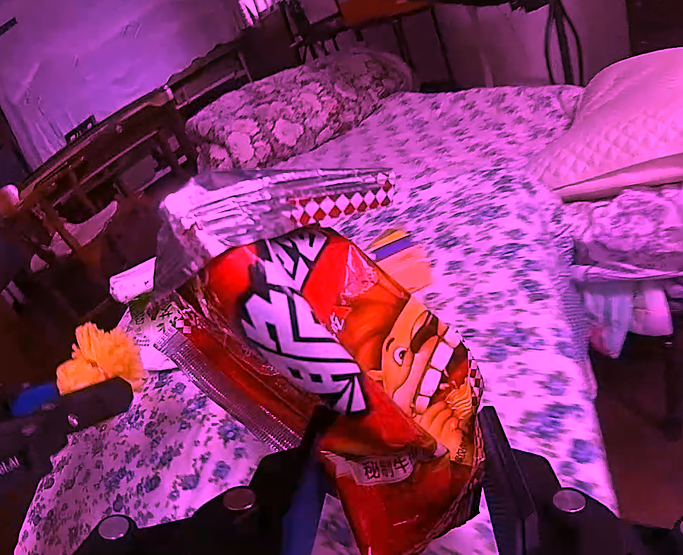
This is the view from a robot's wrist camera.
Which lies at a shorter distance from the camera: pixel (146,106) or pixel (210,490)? pixel (210,490)
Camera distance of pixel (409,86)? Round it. 157 cm
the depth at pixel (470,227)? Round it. 37 cm
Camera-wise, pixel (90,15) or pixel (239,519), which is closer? pixel (239,519)
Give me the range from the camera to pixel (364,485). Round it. 9 cm
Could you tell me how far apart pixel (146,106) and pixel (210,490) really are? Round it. 197 cm
